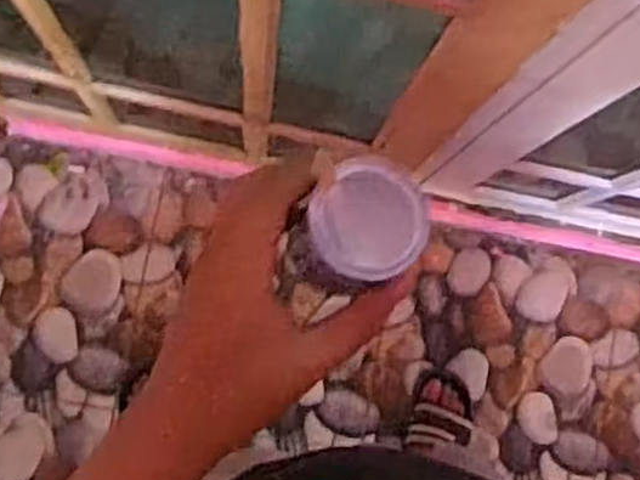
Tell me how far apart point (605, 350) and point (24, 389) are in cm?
97.1

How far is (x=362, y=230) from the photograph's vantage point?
0.44 m

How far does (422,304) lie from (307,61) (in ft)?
1.47

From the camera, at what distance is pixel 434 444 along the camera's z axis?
4.721 ft

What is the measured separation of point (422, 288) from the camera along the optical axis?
1497 mm

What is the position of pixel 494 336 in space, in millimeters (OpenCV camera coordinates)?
(301, 165, 1508)

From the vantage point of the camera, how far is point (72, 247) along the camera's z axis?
1.48 metres

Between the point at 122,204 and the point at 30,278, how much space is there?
0.617 feet

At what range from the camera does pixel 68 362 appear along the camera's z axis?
4.879 ft

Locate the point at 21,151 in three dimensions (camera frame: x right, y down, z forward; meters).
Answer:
(-0.489, -0.146, 1.475)

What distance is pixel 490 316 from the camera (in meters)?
1.51

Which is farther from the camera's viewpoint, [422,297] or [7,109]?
[422,297]

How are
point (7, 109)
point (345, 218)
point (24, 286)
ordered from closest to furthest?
point (345, 218) → point (7, 109) → point (24, 286)

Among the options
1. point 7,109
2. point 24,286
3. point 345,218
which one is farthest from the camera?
point 24,286

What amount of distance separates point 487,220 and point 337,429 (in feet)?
1.38

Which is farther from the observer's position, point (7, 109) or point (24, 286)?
point (24, 286)

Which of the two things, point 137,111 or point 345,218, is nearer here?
point 345,218

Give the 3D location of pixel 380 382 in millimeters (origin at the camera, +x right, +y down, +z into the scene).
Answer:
(102, 237, 1477)

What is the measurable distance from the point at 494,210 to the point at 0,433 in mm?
860

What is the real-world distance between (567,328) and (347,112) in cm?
53.2

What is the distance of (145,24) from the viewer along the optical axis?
4.850ft

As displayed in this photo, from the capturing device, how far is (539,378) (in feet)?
4.94

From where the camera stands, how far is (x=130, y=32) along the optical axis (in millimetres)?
1476
